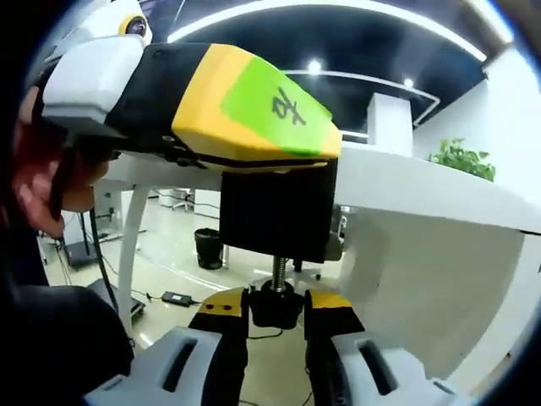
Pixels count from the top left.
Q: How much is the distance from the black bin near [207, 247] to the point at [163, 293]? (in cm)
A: 54.1 centimetres.
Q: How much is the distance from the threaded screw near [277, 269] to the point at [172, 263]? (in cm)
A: 156.1 centimetres.
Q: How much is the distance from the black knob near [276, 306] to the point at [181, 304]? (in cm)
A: 104.1 centimetres.
